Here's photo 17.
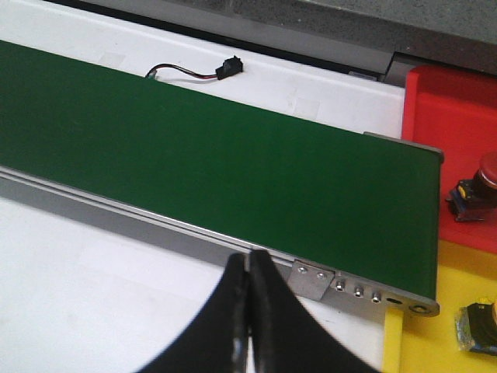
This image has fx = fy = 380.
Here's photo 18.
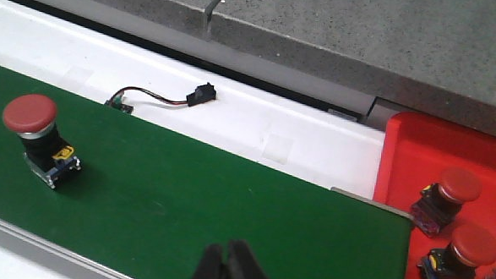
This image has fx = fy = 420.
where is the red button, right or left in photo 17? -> Right.
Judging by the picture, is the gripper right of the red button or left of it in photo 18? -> Right.
